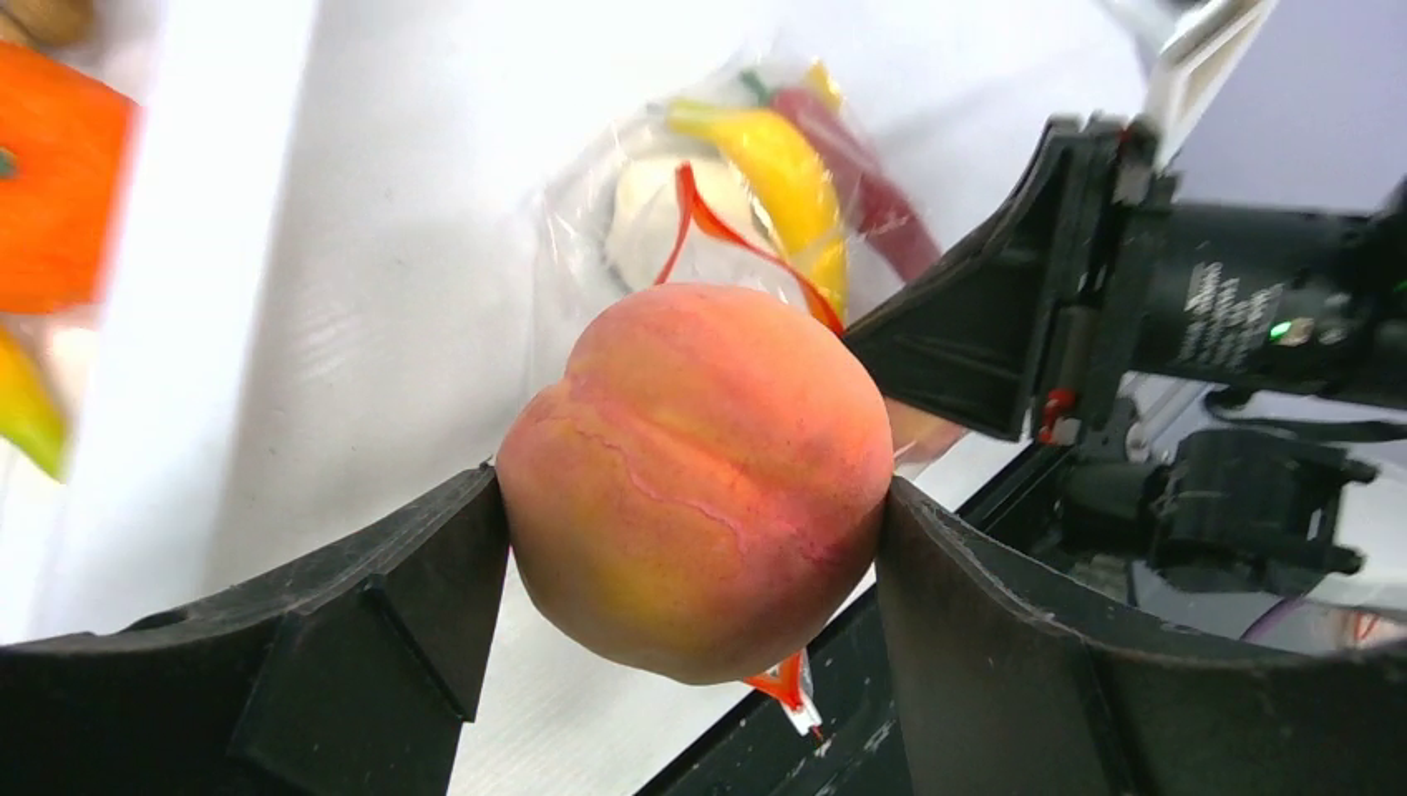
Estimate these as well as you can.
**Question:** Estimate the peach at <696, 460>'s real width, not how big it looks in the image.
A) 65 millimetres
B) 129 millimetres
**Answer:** A

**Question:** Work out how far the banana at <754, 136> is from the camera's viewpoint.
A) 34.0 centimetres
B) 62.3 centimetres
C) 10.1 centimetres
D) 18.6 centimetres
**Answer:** A

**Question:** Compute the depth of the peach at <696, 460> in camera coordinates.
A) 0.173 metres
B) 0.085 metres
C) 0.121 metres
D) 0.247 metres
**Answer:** C

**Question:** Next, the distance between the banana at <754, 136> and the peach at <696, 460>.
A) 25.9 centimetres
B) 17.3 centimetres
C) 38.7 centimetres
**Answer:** A

